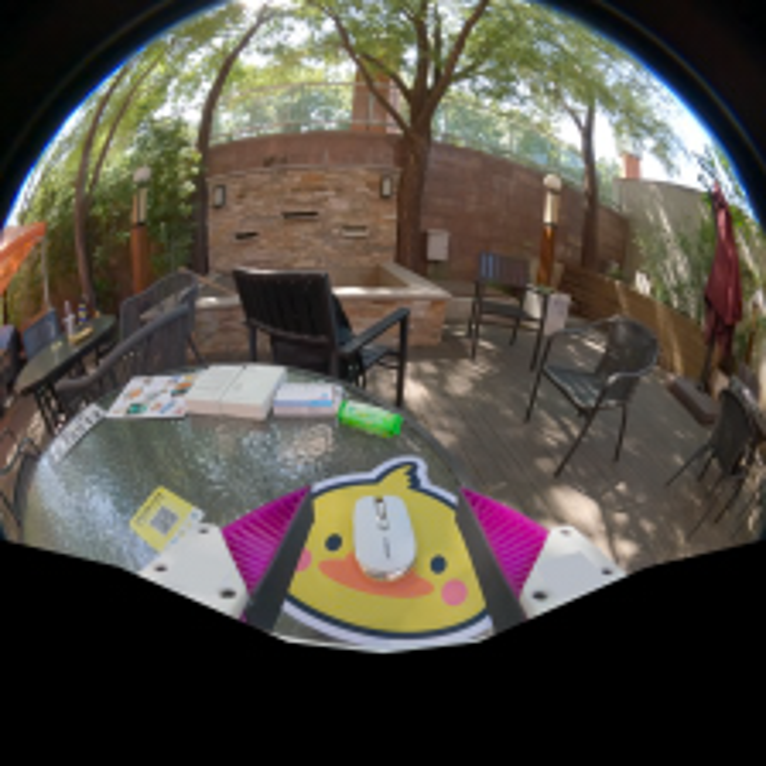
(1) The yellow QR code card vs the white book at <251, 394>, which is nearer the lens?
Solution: The yellow QR code card.
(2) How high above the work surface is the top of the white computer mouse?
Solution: 2.6 centimetres.
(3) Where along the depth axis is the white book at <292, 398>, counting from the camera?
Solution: 44.4 centimetres.
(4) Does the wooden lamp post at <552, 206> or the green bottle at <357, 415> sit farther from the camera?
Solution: The wooden lamp post.
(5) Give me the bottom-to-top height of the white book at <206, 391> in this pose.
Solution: 2.7 centimetres.
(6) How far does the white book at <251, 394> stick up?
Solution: 2.5 centimetres.
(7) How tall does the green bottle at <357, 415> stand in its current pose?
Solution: 2.1 centimetres.
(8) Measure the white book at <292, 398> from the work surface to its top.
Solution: 1.9 centimetres.
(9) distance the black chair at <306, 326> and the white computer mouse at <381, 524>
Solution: 77.5 centimetres.
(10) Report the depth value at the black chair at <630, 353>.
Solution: 118.3 centimetres.
